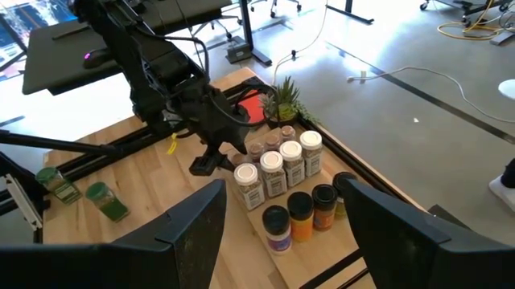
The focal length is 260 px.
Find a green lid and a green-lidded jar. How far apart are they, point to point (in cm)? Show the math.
Green lid: at (97, 189), depth ≈ 56.6 cm
Green-lidded jar: at (51, 179), depth ≈ 63.0 cm
Gap in the image plane ≈ 15.7 cm
Depth gap = 63.0 - 56.6 = 6.4 cm
Total distance = sqrt(gap in the image plane^2 + depth gap^2) = sqrt(15.7^2 + 6.4^2) = 17.0 cm
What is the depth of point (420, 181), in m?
1.522
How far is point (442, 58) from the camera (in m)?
2.340
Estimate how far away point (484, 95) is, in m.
1.937
